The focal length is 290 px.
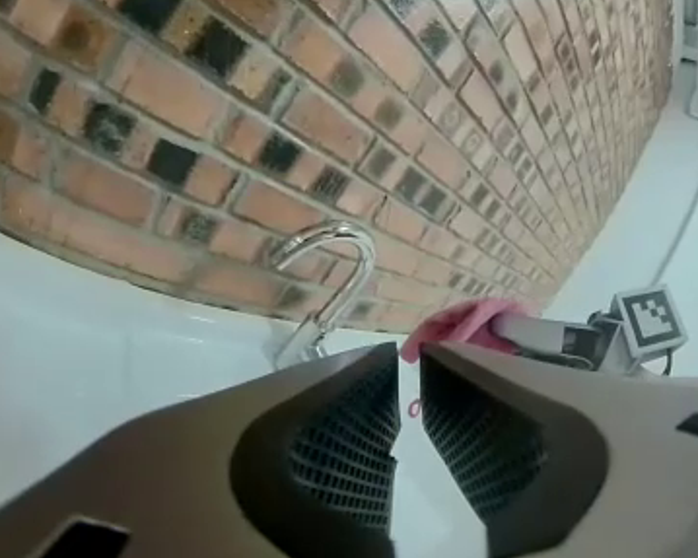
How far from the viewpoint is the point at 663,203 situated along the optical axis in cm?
92.9

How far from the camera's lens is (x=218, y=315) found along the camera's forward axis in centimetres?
43.0

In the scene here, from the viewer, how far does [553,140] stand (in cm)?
52.7

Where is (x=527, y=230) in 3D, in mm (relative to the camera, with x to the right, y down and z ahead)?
(505, -119, 726)

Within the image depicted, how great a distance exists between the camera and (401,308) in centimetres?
64.7

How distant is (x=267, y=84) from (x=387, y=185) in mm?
221

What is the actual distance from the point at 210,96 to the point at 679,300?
183.3cm

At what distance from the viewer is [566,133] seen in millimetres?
535

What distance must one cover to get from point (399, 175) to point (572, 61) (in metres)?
0.50

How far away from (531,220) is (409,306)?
1.415 ft

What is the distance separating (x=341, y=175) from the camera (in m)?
0.37

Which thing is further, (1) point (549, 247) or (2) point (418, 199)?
(1) point (549, 247)

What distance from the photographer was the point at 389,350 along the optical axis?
0.357 feet

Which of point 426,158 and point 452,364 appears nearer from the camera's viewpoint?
point 452,364

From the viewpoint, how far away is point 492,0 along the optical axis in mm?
260

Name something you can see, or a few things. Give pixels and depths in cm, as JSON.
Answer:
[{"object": "cloth", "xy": [461, 327], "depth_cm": 29.2}, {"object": "faucet", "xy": [362, 265], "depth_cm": 38.3}]

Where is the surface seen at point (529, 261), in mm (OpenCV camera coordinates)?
(594, -33, 862)

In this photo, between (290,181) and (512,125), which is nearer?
(290,181)
